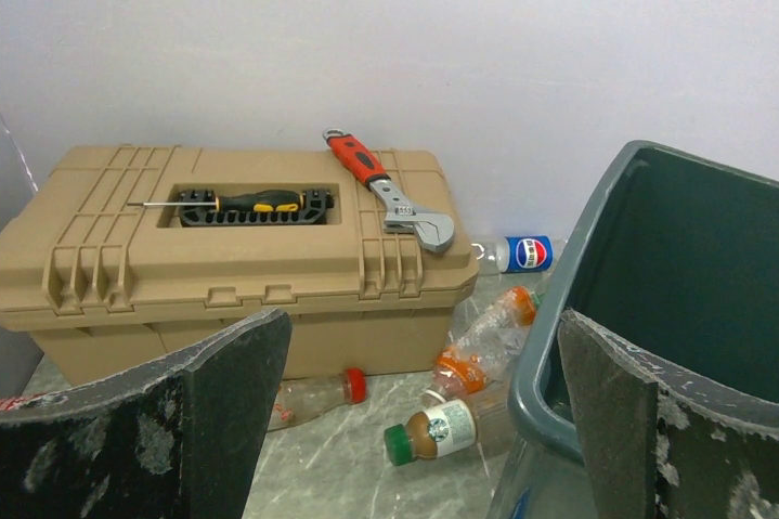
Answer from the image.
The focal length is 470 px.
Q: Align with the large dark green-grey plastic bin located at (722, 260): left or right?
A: right
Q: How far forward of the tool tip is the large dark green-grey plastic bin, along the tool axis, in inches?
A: 7.2 inches
